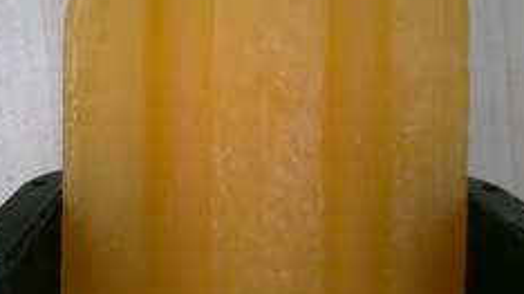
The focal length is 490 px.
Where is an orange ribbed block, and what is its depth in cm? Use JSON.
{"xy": [265, 77], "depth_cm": 7.5}
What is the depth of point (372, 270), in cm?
7.7
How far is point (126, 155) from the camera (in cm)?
7.6
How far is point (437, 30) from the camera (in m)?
0.076
